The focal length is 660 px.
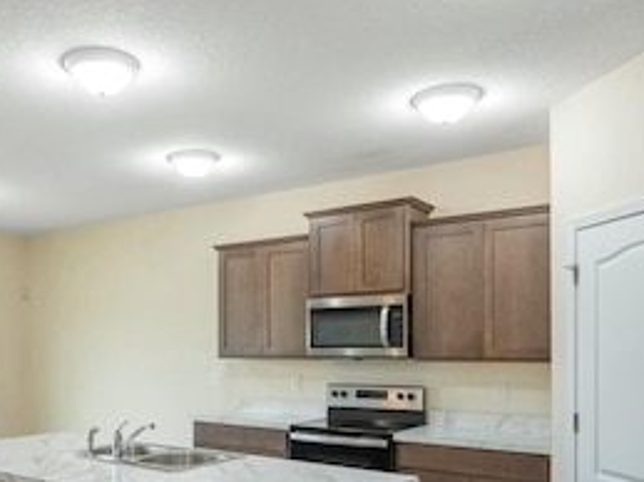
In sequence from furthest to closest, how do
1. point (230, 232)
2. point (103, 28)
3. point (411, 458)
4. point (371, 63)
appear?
1. point (230, 232)
2. point (411, 458)
3. point (371, 63)
4. point (103, 28)

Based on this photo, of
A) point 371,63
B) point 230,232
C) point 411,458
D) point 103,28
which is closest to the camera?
point 103,28

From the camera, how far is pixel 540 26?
9.56 ft

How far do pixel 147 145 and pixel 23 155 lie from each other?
847 mm

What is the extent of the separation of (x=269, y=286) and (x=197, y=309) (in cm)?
99

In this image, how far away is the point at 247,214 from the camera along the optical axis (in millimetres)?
5646

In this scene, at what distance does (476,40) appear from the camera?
3011mm

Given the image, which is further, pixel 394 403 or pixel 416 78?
pixel 394 403

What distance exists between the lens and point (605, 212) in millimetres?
3316

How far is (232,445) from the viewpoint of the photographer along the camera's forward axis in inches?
185

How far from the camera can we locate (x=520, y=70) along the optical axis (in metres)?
3.33

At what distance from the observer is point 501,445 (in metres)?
3.73

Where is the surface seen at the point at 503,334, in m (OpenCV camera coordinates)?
(1.06, 0.60, 4.15)

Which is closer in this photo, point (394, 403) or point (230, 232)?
point (394, 403)

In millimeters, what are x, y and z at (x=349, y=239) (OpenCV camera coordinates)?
(154, 22, 4675)

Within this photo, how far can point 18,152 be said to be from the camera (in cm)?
412

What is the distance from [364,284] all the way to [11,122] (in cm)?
243

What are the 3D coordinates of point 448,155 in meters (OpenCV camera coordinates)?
(0.79, -0.52, 4.67)

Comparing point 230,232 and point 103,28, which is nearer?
point 103,28

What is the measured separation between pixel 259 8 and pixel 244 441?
10.2 ft

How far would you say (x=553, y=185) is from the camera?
3747 millimetres

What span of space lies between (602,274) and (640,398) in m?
0.60

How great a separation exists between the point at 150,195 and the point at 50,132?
5.34 feet
